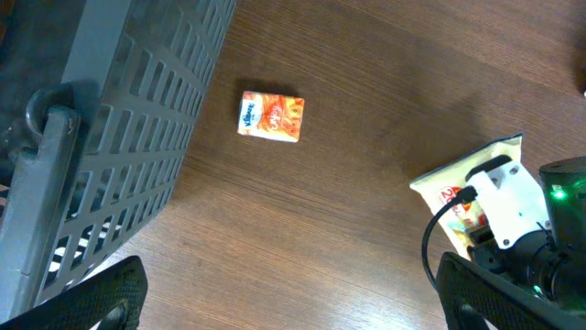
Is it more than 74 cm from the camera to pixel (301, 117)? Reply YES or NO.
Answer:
NO
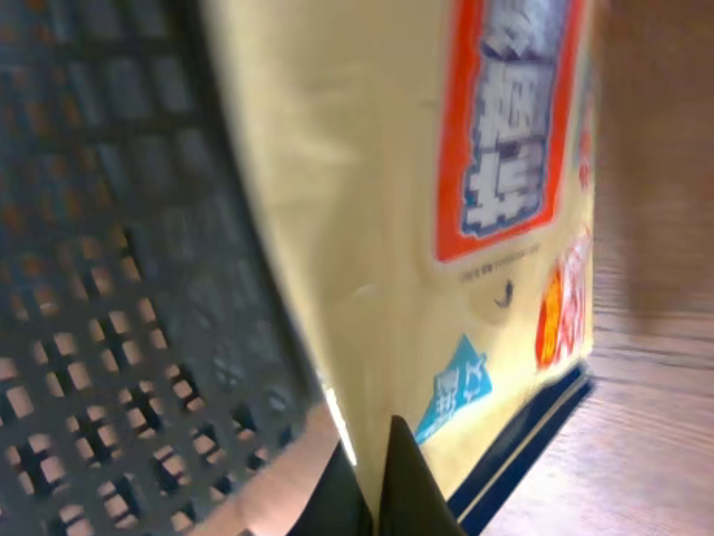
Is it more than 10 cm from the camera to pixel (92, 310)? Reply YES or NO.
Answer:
YES
